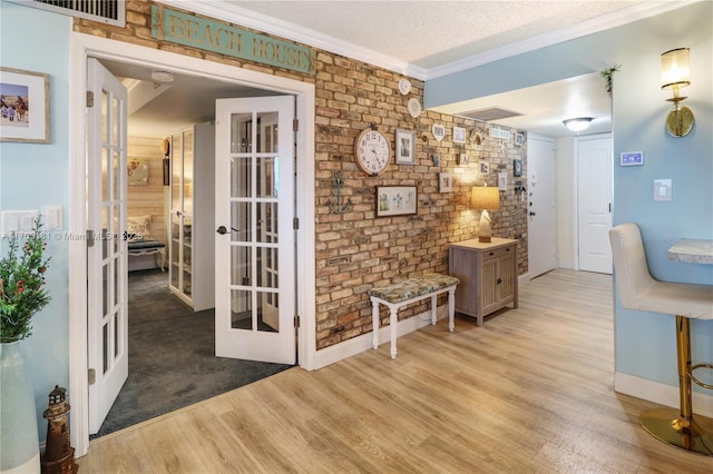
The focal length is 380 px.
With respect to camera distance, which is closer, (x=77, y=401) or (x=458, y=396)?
(x=77, y=401)

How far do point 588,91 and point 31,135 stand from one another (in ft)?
12.8

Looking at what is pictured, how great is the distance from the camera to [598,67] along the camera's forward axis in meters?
2.66

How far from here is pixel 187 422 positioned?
2266 mm

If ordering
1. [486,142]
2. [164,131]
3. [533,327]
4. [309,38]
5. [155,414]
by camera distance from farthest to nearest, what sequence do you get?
[164,131], [486,142], [533,327], [309,38], [155,414]

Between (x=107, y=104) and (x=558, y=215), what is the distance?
21.5 feet

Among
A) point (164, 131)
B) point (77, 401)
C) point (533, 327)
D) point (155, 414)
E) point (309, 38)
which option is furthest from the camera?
point (164, 131)

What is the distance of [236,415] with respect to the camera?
7.66ft

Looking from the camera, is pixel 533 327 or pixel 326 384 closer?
pixel 326 384

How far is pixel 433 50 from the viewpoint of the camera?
321 cm

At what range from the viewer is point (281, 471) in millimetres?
1860

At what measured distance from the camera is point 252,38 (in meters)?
2.54

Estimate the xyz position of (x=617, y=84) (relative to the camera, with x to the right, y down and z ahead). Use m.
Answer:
(1.76, -1.03, 2.54)

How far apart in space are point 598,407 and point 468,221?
8.08 ft

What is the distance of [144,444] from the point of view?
2.06 metres

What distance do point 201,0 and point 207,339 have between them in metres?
2.75

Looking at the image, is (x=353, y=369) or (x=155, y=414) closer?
(x=155, y=414)

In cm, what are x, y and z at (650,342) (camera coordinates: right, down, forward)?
(193, 69, 247)

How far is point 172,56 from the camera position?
2230 mm

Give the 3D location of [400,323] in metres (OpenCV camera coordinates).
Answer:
(0.43, 0.84, 3.64)

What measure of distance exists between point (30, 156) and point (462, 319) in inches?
148

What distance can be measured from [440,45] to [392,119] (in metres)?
0.73

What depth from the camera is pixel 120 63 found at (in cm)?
241
